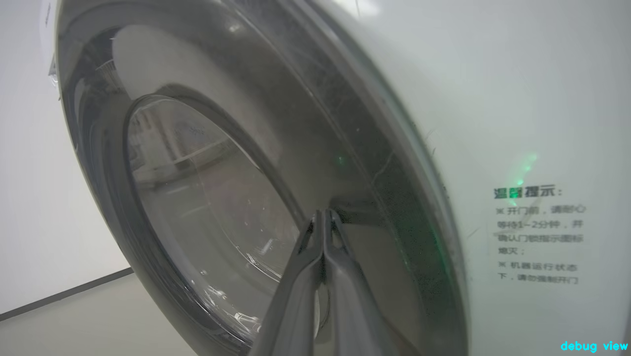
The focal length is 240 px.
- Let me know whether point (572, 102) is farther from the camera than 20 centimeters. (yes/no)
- no
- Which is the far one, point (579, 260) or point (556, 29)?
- point (579, 260)
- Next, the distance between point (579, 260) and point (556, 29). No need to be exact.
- roughly 9 centimeters
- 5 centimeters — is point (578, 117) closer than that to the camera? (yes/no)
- no
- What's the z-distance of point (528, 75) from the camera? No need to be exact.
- roughly 8 centimeters
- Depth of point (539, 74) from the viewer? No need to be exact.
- roughly 8 centimeters
